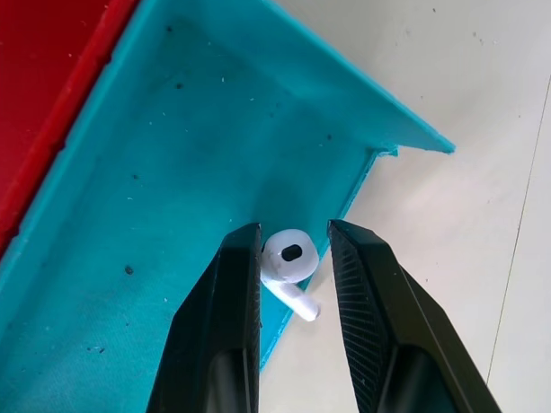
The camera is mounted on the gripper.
Euclidean the point at x=229, y=184–the earbud at pixel x=289, y=255: 0.030 m.
camera range to the earbud at pixel x=289, y=255: 0.097 m.
camera depth of the point at x=35, y=152: 0.076 m.
farther of the point at x=229, y=184 and the point at x=419, y=233: The point at x=419, y=233.
distance from camera to the point at x=387, y=162: 0.125 m.
